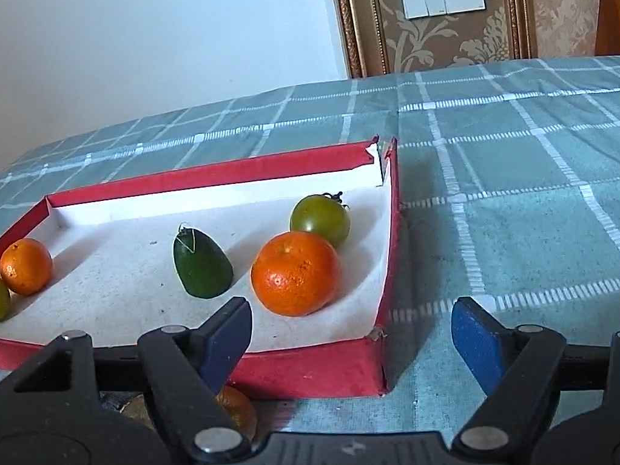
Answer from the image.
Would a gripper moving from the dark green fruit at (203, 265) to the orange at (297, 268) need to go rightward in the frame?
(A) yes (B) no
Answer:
(A) yes
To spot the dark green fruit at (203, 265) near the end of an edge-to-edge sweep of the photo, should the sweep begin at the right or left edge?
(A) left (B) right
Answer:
(B) right
